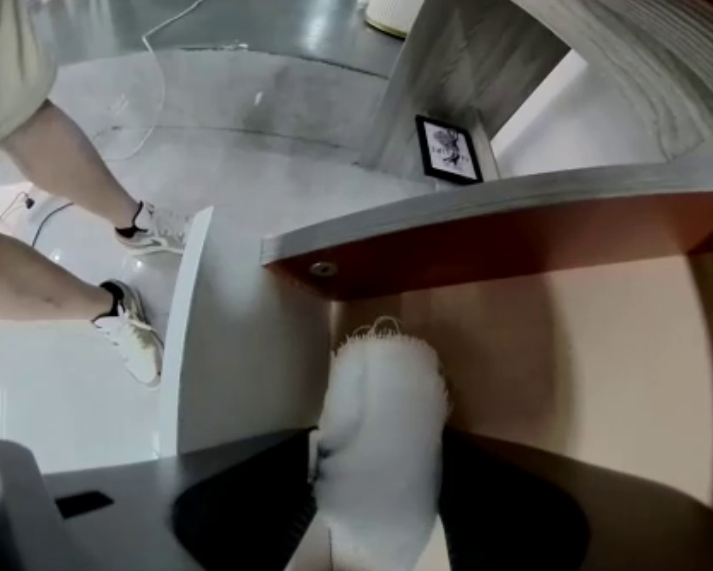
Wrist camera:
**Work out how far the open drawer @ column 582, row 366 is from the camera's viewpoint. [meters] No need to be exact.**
About 0.08 meters.

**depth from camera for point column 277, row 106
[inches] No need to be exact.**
About 29 inches.

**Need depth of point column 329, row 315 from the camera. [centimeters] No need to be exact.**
About 14 centimeters.

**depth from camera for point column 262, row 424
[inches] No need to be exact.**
About 3 inches.

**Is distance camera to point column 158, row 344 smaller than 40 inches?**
Yes.

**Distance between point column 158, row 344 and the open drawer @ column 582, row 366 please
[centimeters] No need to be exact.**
About 75 centimeters.

